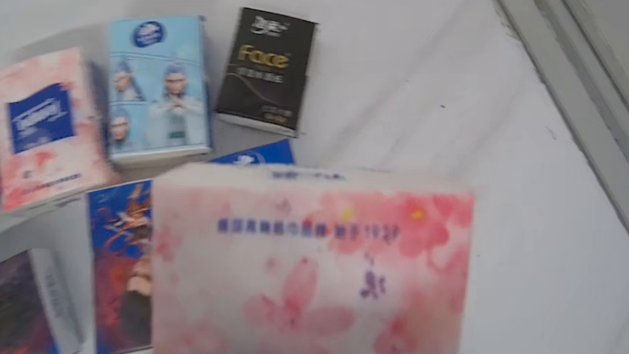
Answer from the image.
is the pink packet at column 309, row 266 down or up from the black Face packet at column 263, row 87 in the frame down
Looking at the gripper camera image, is the black Face packet at column 263, row 87 narrower than 10 cm? (Y/N) Y
The pink packet at column 309, row 266 doesn't move, so does the black Face packet at column 263, row 87 have to travel farther from the camera or closer to the camera to get to it? closer
